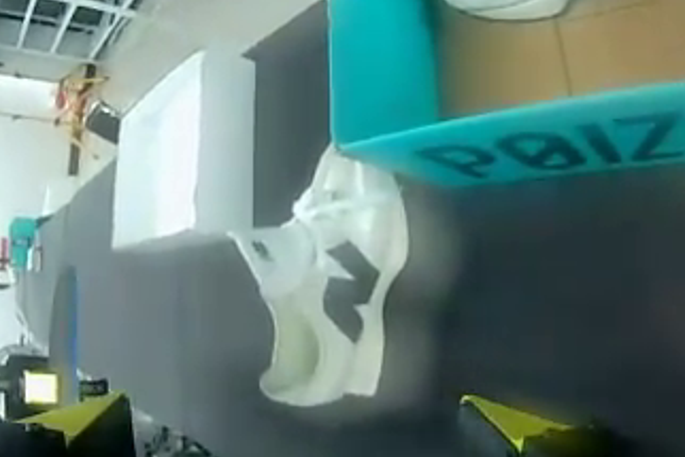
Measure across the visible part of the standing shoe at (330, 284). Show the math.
Physical size: about 23.1 cm
Endpoints: (312, 182), (350, 396)
Size in the image = sqrt((350 - 312)^2 + (396 - 182)^2) = 217 px
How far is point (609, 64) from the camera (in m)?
0.29
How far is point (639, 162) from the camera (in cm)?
26.5
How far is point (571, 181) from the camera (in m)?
0.33
